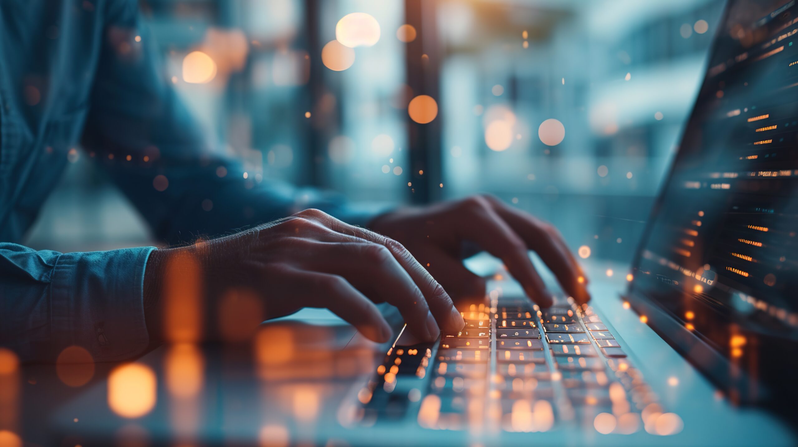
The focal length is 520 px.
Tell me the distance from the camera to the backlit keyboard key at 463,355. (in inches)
Roughly 8.8 inches

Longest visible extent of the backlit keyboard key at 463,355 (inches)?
Roughly 0.9 inches

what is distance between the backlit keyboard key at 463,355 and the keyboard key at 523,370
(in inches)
Roughly 1.1 inches

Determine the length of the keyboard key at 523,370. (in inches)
Roughly 0.8 inches

